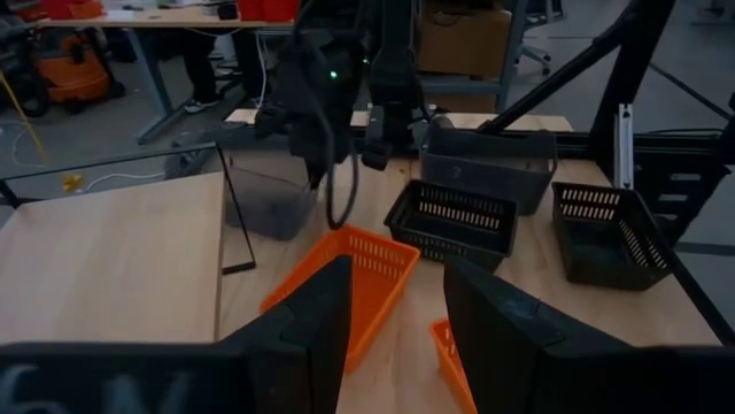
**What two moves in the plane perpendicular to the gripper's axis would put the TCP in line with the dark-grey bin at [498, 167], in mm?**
right 168 millimeters, then down 65 millimeters

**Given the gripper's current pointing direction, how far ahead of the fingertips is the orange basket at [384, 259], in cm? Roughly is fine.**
about 31 centimeters

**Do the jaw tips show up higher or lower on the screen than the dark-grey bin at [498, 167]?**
lower

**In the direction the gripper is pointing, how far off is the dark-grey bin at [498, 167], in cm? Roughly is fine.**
about 41 centimeters

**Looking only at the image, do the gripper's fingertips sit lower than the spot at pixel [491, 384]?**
no

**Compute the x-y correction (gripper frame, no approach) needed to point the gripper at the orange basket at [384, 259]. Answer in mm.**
right 6 millimeters, then down 157 millimeters

